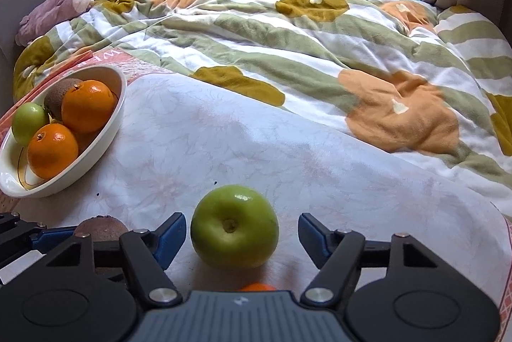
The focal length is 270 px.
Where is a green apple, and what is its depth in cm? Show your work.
Position in the image: (235, 231)
Edges: (190, 226), (278, 226)
Apparent size = 278 − 190 = 88 px
True size ≈ 4.6 cm
Distance = focal length × true size ÷ apparent size = 270 × 4.6 ÷ 88 = 14.1 cm
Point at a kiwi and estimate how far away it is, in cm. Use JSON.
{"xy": [53, 100], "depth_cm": 25.9}
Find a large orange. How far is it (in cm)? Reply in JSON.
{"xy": [53, 149], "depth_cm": 20.6}
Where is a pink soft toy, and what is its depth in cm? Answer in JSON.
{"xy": [71, 2], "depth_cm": 82.2}
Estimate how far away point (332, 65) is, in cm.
54.4
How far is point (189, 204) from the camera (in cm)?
20.3
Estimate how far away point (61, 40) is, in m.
0.826
